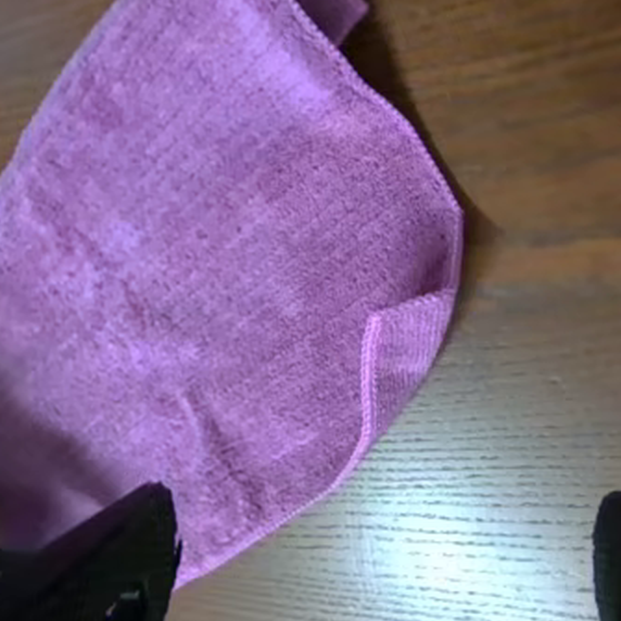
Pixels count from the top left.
How far left or right should I steer the arm to line up with the cloth located at [175, 330]? Answer in a sentence.
To line the gripper up with the cloth located at [175, 330], it needs to move 93 millimetres left.

Would moving the gripper 340 millimetres in its pointing direction leave it still before the cloth located at [175, 330]? (Y/N)
N

